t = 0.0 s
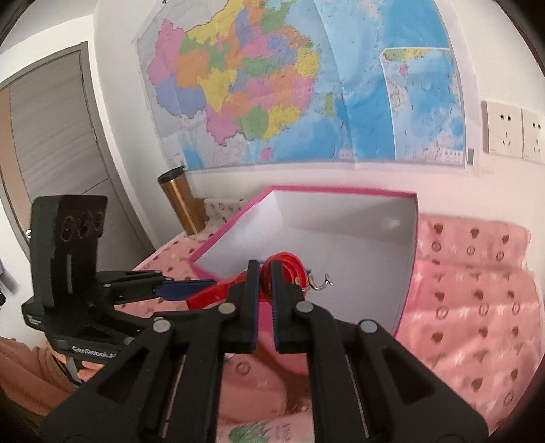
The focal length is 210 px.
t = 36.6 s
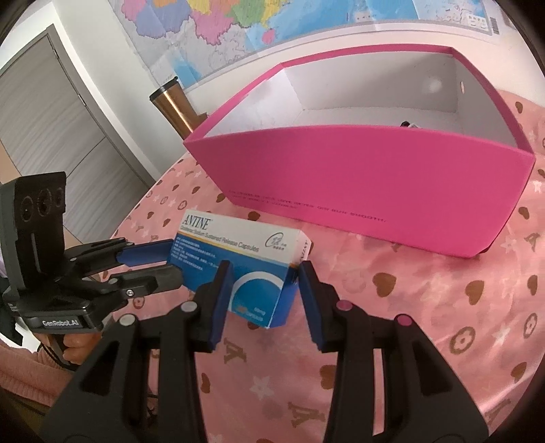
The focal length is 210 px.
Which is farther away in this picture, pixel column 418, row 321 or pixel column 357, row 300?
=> Pixel column 357, row 300.
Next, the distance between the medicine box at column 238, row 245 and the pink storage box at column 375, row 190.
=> 94 mm.
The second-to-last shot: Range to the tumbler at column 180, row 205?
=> 557 mm.
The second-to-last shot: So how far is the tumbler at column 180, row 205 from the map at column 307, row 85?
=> 440 mm.
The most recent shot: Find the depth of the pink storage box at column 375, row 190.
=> 118 mm.
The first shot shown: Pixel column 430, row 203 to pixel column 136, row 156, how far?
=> 1263 mm.
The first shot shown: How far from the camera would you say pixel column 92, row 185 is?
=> 1046 mm.
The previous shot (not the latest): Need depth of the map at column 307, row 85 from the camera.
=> 319 mm.
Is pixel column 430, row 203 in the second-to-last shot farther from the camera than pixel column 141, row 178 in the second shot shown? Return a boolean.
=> False
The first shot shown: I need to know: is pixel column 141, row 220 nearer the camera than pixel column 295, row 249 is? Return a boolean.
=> False
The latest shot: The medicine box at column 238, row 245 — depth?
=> 133 mm.
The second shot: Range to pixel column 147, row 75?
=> 562 mm.
